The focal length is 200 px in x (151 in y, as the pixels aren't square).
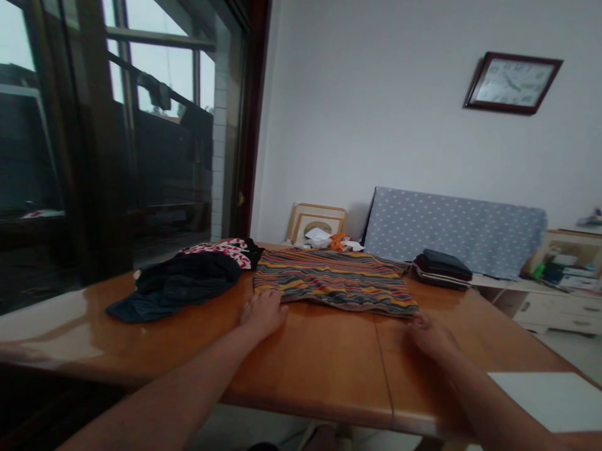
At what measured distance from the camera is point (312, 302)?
0.540 meters

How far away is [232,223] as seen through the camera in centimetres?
170.6

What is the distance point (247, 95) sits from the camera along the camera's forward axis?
1345 millimetres

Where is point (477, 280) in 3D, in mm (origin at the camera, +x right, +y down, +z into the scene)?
(1409, 586, 1379)

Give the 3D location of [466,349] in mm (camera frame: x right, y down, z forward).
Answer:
(391, 392, 403)

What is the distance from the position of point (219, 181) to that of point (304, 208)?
701 mm

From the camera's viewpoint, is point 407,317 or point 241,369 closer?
point 241,369

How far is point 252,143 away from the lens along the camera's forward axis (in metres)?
1.503

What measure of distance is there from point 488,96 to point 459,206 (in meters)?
0.992

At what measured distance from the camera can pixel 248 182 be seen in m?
1.601

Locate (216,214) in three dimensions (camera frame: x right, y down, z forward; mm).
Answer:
(-669, -113, 1773)

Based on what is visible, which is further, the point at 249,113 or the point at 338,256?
the point at 249,113

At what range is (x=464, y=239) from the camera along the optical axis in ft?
4.557

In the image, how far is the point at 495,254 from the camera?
4.462ft

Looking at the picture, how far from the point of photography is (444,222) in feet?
4.489

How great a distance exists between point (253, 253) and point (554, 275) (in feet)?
8.088

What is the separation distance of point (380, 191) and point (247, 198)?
101.8 centimetres

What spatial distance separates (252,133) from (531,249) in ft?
7.939

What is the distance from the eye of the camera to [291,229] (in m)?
1.912

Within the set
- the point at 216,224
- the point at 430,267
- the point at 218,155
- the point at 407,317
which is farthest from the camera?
the point at 216,224

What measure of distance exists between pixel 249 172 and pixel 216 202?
42.3cm

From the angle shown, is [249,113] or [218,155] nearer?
[249,113]

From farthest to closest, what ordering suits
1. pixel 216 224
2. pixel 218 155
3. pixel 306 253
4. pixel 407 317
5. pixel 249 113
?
pixel 216 224 > pixel 218 155 > pixel 249 113 > pixel 306 253 > pixel 407 317
